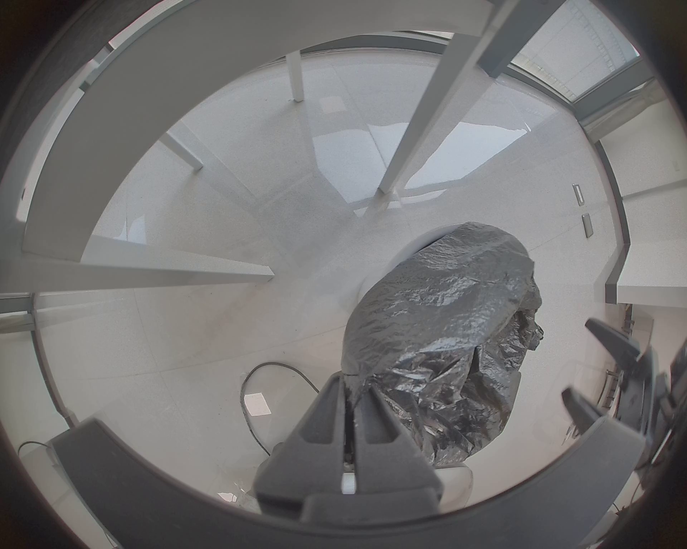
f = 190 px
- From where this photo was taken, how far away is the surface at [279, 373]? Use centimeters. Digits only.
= 38.6
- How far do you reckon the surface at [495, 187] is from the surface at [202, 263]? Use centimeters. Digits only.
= 69.8
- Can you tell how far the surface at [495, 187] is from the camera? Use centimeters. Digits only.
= 42.3
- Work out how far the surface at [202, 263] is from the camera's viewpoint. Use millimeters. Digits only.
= 159
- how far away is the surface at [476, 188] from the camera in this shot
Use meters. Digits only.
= 0.418
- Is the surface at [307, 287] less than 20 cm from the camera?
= no
